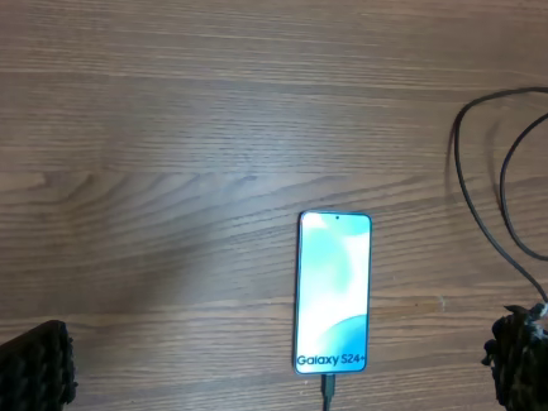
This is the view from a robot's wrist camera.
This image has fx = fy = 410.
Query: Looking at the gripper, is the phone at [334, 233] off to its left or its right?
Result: right
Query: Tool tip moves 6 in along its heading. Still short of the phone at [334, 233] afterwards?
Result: yes
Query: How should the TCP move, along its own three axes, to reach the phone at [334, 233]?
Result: right 2.4 in, down 5.4 in, forward 11.0 in
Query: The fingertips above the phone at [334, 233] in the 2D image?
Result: no
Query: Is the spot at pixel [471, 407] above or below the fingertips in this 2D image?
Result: below
